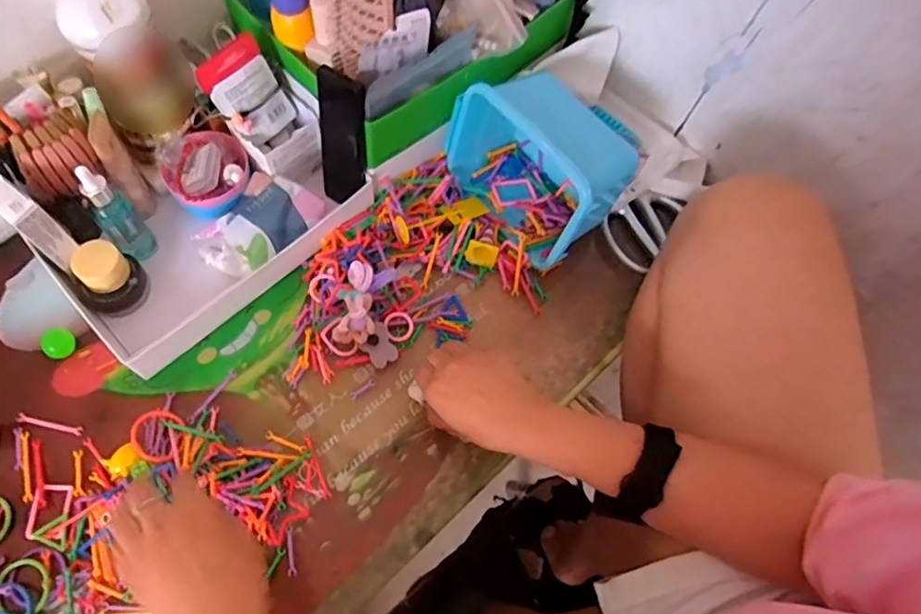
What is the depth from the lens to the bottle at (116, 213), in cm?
54.5
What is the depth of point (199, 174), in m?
0.553
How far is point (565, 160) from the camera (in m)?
0.514
